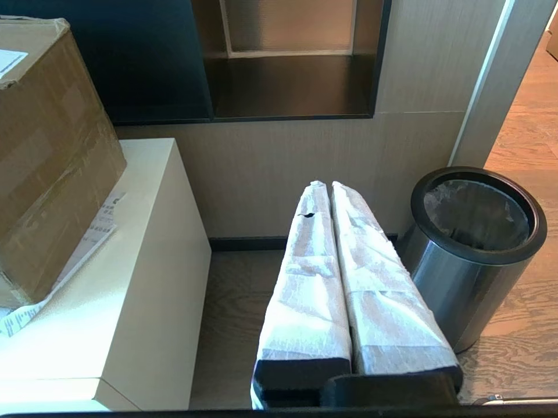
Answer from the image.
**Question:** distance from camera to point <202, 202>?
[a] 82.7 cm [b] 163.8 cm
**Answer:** [a] 82.7 cm

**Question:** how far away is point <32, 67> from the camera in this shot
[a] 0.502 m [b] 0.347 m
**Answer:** [b] 0.347 m

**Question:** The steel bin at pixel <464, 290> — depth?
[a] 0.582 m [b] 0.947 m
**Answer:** [a] 0.582 m

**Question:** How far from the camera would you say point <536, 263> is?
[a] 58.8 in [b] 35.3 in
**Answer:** [b] 35.3 in

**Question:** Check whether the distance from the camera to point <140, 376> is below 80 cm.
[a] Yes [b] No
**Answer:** [a] Yes

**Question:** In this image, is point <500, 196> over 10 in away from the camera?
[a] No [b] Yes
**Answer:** [b] Yes

